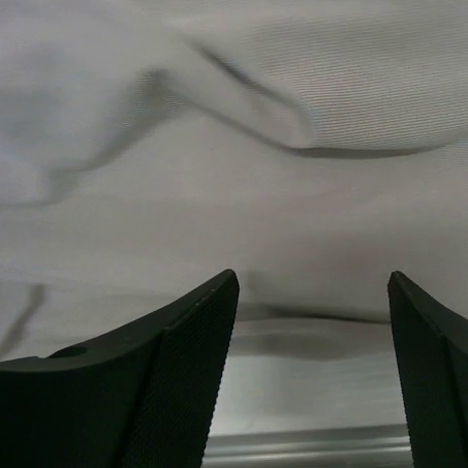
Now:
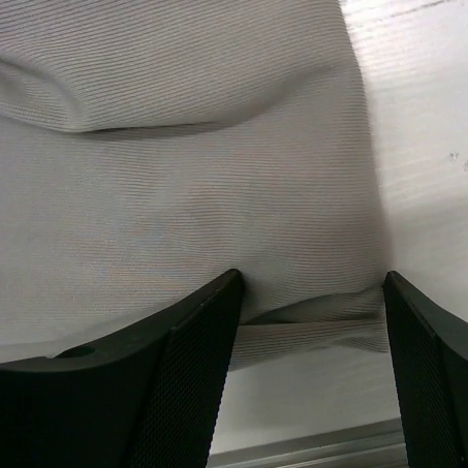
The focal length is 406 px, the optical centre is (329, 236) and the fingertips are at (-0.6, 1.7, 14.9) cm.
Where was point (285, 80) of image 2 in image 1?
[461, 131]
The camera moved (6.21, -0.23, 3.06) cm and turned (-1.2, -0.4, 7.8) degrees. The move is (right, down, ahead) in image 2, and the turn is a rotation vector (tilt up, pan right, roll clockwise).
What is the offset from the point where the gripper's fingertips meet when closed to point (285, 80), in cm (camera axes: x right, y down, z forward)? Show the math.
In image 1: (461, 131)
Lens distortion: small
Without the rotation = (461, 131) rotated by (1.2, 0.4, -7.8) degrees = (449, 104)
Disparity in x = 449 − 285 = 164 px
Pixels from centre = 449 − 329 = 120 px
Depth = (focal length × move right − pixels from centre × move ahead) ÷ disparity = (406 × 6.21 − 120 × 3.06) ÷ 164 = (2521.26 − 367.2) ÷ 164 = 2154.06 ÷ 164 = 13.1 cm
Right of the camera = (x − centre x) × depth ÷ focal length = (285 − 329) × 13.1 ÷ 406 = -1.4 cm
Down from the camera = (y − centre y) × depth ÷ focal length = (80 − 236) × 13.1 ÷ 406 = -5.0 cm
From the fingertips = (right, down, depth) − fingertips = (-1.4, -5.0, 13.1) − (-0.6, 1.7, 14.9) = (-0.8, -6.7, -1.8) cm
Between the fingers? no
